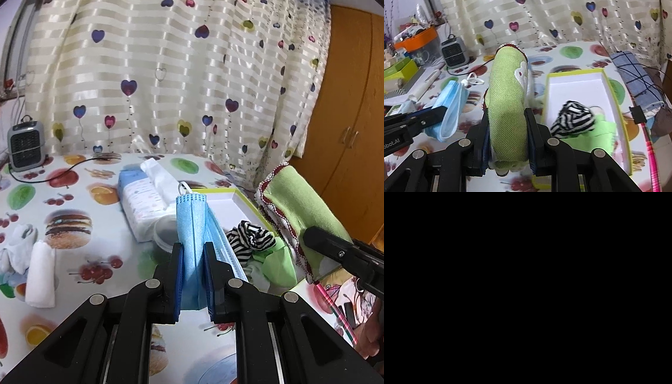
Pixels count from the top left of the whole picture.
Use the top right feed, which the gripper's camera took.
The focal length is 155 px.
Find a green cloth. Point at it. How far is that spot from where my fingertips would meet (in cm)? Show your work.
Where the fingertips would meet: pixel (507, 116), depth ~ 12.9 cm
Green cloth: pixel (507, 91), depth ~ 11.0 cm
Ahead = object depth - fingertip depth = 11.0 - 12.9 = -1.9 cm
Right of the fingertips ~ 0.0 cm
Down from the fingertips ~ -2.4 cm
Distance = sqrt(ahead**2 + right**2 + down**2) = sqrt((-1.9)**2 + 0.0**2 + (-2.4)**2) = 3.1 cm
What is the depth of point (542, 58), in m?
0.55
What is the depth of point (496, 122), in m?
0.09
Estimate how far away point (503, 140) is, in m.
0.09
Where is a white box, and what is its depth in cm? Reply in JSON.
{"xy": [578, 86], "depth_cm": 36.2}
